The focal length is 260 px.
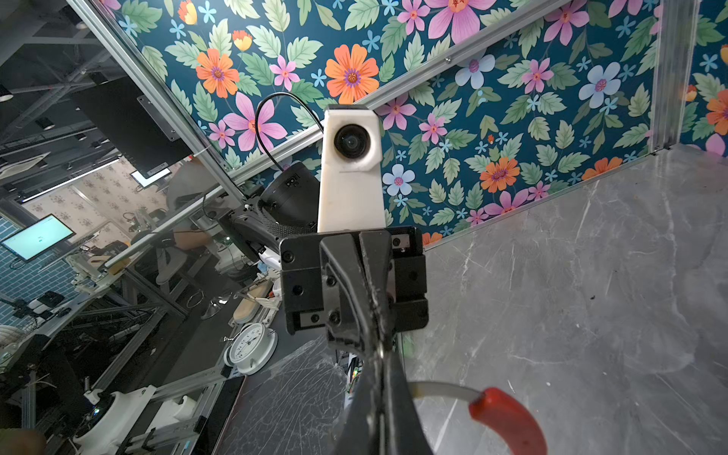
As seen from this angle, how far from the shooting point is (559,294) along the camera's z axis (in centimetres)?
46.3

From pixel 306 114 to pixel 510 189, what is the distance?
0.57 m

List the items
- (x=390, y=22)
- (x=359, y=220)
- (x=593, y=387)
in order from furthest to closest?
(x=390, y=22) → (x=593, y=387) → (x=359, y=220)

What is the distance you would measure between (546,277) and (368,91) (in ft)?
1.71

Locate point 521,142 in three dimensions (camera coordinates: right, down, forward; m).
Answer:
(0.355, -0.183, 0.655)

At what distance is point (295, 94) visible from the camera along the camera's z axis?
0.58 meters

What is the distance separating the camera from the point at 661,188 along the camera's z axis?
1.729 ft

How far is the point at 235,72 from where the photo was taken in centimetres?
55.8

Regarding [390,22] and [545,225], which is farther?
[545,225]

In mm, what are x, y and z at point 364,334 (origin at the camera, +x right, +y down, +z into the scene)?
(-6, 41, 98)

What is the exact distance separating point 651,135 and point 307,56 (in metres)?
0.85

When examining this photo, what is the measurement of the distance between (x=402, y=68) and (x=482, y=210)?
0.42 metres

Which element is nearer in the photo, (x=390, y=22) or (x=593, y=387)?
(x=593, y=387)

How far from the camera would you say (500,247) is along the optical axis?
1.979ft

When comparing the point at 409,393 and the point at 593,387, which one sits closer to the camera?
the point at 409,393

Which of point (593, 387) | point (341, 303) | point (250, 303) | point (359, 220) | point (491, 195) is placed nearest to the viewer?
point (341, 303)

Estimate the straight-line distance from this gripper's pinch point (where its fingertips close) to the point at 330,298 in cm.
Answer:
6.4

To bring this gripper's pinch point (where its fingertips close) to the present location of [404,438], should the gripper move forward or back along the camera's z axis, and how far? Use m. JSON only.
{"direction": "back", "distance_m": 0.035}

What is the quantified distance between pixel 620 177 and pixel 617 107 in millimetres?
160

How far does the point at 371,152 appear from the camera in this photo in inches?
6.51

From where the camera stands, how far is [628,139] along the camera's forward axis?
0.65 m

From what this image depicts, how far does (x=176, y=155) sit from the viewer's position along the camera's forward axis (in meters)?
0.70

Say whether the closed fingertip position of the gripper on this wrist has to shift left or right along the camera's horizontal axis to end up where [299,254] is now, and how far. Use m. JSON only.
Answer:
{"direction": "left", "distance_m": 0.052}

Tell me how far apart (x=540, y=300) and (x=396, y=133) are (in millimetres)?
457

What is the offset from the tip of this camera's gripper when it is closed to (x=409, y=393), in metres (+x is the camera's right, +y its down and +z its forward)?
(0.009, -0.004, -0.022)

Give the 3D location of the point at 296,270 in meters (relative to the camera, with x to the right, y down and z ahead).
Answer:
(-0.055, 0.031, 0.166)

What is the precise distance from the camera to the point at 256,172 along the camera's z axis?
25.26 inches
